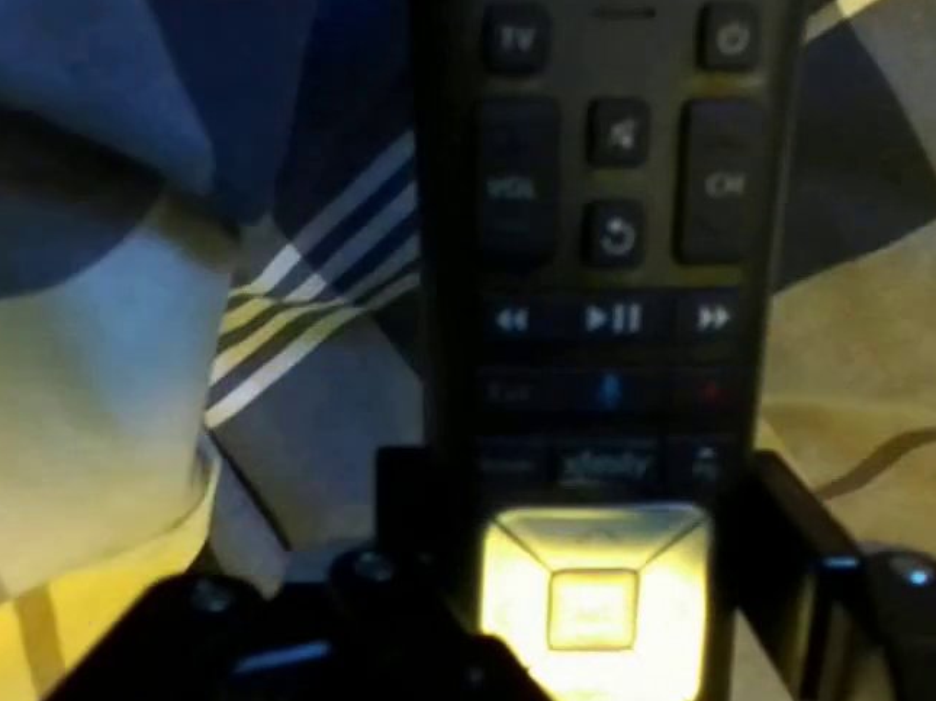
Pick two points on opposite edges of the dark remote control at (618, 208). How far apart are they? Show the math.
Actual size ≈ 4.5 cm
Edge pixels: (421, 208), (778, 208)
Size in pixels = 778 - 421 = 357 px
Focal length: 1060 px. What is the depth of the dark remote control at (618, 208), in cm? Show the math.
Depth = focal length * actual size / size in pixels = 1060 * 4.5 / 357 = 13.4 cm
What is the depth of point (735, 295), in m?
0.138
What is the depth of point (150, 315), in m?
0.173
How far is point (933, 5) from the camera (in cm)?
27.1
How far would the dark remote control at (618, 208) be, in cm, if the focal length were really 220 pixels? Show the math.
Depth = focal length * actual size / size in pixels = 220 * 4.5 / 357 = 2.8 cm
